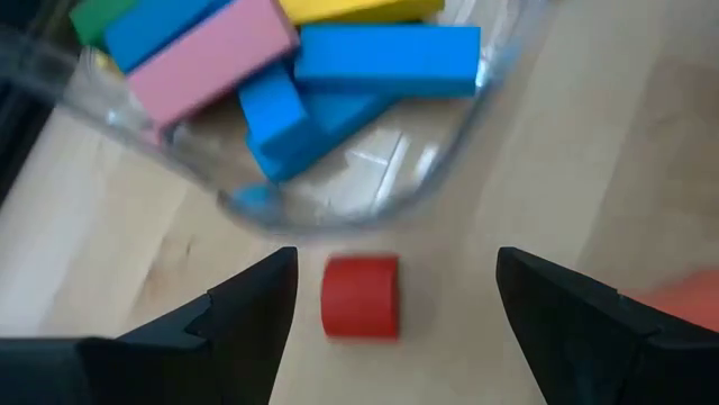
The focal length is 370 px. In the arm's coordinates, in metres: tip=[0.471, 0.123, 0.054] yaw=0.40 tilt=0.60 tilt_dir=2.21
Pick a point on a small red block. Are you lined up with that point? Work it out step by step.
Small red block: at (360, 295)
Spot straight below the gripper: (404, 277)
Gap right in the picture ≈ -0.017 m
Gap up in the picture ≈ -0.007 m
Picture right, in the arm's axes = (cos(yaw), sin(yaw)) = (cos(0.40), sin(0.40)) = (0.921, 0.389)
Picture up, in the arm's axes = (-sin(yaw), cos(yaw)) = (-0.389, 0.921)
Move = gap right × picture right + gap up × picture up = -0.017 × (0.921, 0.389) + (-0.007) × (-0.389, 0.921) = (-0.013, -0.013) m
Target = tip + move = (0.471, 0.123) + (-0.013, -0.013) = (0.458, 0.110) m
Length of the move = √((-0.013)² + (-0.013)²) = 0.018 m
Lined up (within 0.02 m)? 0.018 < 0.02, so yes
